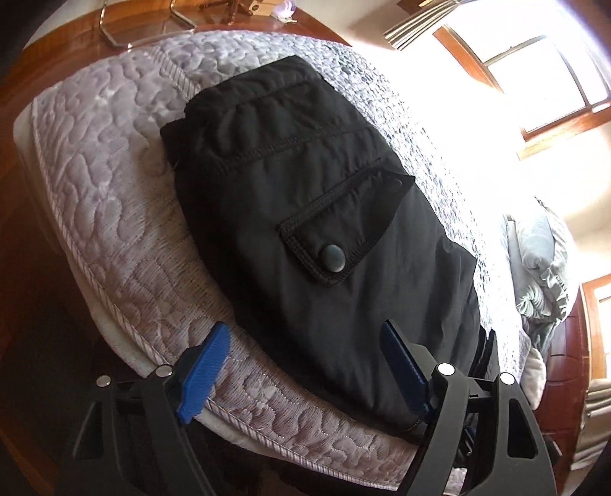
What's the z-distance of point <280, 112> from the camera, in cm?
14.3 cm
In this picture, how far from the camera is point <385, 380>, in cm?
15.8 cm
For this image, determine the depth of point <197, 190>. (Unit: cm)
12.4 cm
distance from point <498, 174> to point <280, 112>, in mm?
2165 mm
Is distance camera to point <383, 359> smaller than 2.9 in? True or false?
False
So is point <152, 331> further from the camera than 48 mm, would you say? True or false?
True
